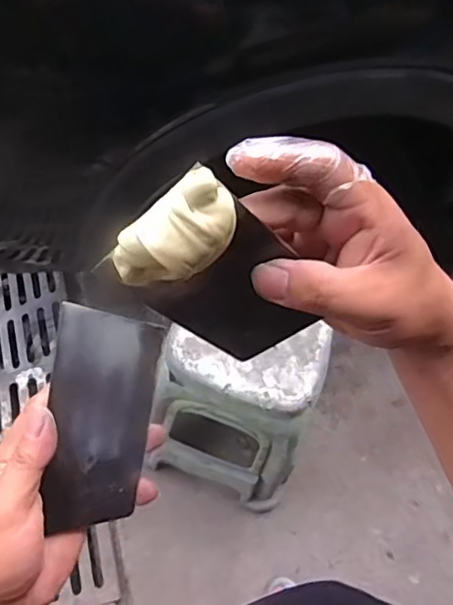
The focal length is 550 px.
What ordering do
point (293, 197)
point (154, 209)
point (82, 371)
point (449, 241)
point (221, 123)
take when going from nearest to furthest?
point (154, 209)
point (293, 197)
point (82, 371)
point (221, 123)
point (449, 241)

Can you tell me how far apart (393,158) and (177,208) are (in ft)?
3.44

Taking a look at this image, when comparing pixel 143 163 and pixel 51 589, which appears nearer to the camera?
pixel 51 589

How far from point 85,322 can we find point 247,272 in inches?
4.31

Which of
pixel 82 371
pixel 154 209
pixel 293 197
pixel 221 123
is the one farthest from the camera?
pixel 221 123

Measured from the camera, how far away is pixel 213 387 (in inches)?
40.02

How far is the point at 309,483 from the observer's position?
1.51 meters

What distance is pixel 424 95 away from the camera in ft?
3.13

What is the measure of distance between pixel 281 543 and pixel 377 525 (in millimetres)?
258

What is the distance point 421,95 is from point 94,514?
885mm

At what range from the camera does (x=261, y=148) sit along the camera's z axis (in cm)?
23.7

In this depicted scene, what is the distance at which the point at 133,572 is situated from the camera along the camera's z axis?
4.284 feet

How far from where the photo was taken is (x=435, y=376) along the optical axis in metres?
0.32

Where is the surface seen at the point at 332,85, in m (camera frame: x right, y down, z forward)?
(0.181, -0.383, 0.937)

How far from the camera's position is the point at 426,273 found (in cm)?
27.6

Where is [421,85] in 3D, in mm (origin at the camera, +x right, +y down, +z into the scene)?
(324, -372, 926)

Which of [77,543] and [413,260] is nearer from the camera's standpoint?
[413,260]

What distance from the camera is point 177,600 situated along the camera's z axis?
1.31 metres

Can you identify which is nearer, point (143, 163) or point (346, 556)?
point (143, 163)

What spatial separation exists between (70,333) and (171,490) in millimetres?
1169

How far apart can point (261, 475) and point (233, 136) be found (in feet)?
2.42

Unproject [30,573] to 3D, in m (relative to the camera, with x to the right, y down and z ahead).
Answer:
(-0.109, 0.147, 0.307)

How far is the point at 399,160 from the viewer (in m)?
1.16
